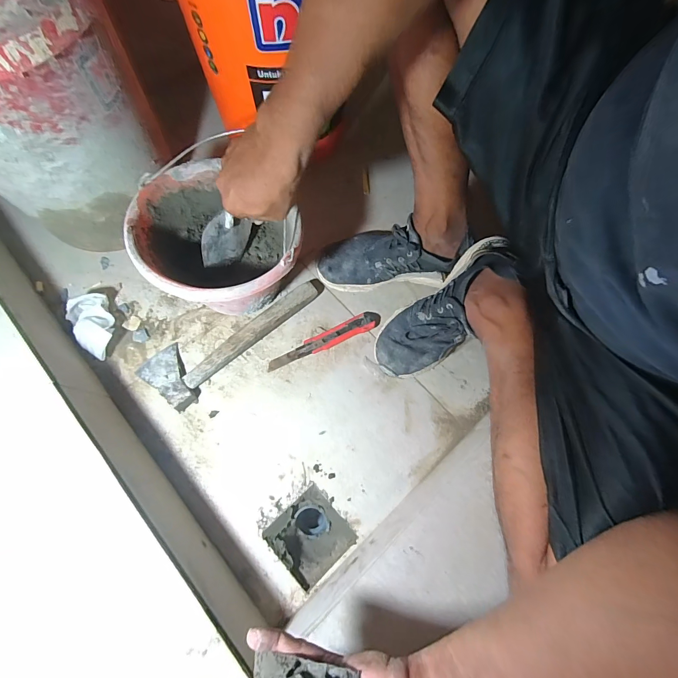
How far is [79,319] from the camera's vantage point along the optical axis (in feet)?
1.84

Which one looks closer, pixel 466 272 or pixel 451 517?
pixel 451 517

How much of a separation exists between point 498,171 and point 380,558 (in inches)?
19.34

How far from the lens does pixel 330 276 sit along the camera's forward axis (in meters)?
0.61

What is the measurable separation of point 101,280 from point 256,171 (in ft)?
1.48

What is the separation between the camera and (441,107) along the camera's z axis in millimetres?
378

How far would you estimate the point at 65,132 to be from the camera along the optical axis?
43.2cm

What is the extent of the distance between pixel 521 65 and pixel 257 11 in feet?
1.15

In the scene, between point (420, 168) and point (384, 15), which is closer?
point (384, 15)

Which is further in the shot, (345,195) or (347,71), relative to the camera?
(345,195)

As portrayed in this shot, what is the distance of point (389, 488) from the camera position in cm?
52.9

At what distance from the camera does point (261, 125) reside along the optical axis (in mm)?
330

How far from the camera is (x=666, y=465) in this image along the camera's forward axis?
0.28 metres

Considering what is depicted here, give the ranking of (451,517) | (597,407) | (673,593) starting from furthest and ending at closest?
(451,517)
(597,407)
(673,593)

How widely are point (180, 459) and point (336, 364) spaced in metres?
0.29

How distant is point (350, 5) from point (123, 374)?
57.7cm

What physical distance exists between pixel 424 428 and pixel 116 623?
0.46 meters

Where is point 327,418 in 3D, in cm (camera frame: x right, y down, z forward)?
(-1.9, 13.2, 56.1)

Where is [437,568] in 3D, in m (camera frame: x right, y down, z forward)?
(0.113, 0.263, 0.389)

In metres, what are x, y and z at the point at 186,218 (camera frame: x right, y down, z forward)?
(-0.257, -0.203, 0.573)

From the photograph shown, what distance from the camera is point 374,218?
711 mm

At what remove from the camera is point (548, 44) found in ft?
1.07

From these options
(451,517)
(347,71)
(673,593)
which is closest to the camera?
(673,593)
